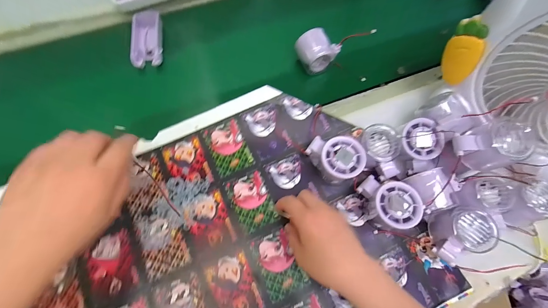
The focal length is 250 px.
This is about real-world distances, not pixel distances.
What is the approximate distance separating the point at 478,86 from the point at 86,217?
49.5 centimetres

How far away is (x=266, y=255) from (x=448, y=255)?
0.771ft

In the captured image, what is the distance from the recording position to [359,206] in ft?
1.201

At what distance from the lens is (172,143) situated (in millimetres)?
386

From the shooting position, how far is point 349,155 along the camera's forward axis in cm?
33.6

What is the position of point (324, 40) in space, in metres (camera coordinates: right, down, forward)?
(0.087, -0.197, 0.428)

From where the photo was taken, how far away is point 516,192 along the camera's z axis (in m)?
0.323

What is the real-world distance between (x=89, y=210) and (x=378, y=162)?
34.2cm

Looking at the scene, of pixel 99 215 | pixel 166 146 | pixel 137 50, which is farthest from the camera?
pixel 137 50

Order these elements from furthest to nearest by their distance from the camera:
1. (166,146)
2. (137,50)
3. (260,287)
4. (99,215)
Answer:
(137,50), (166,146), (260,287), (99,215)

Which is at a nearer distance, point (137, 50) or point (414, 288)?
point (414, 288)

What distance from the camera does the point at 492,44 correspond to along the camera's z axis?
0.313 m

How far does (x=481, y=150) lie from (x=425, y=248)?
15.0 cm

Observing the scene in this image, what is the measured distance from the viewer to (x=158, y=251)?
0.335 m

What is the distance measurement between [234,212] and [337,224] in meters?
0.147

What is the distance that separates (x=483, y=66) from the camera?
0.338 meters

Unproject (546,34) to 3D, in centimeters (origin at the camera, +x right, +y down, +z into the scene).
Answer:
(32.8, -14.4, 29.7)

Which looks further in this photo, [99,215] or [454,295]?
[454,295]

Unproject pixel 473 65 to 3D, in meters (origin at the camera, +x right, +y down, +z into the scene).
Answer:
(0.272, -0.121, 0.338)

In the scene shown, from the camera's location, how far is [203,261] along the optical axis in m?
0.335

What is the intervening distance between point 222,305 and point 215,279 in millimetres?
33

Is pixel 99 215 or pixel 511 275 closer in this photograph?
pixel 99 215

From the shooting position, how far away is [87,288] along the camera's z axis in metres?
0.313
